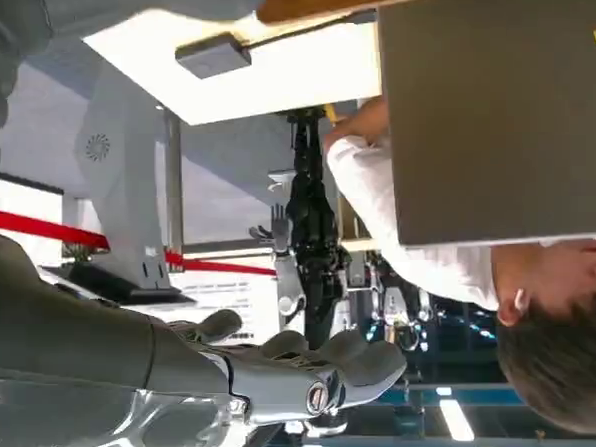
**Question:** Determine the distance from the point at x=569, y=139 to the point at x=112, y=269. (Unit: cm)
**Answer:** 129 centimetres

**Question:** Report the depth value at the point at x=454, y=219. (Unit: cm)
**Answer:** 27 centimetres

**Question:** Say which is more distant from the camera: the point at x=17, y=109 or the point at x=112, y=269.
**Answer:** the point at x=17, y=109

